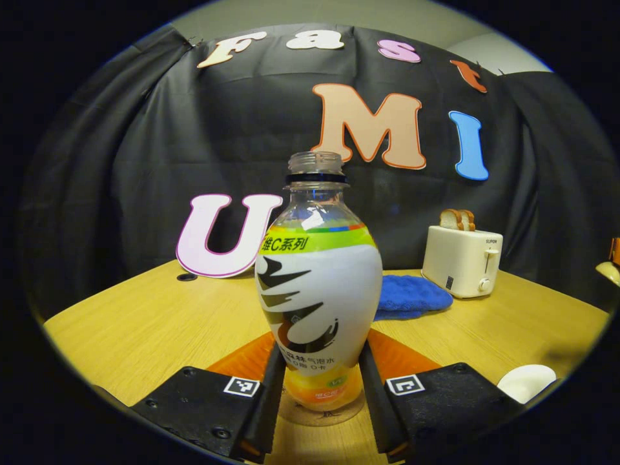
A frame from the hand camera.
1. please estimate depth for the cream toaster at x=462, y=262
330 millimetres
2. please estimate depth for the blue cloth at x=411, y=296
312 millimetres
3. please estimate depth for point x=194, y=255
502 millimetres
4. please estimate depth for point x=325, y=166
84 millimetres
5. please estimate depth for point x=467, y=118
486 millimetres
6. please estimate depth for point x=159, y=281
386 millimetres
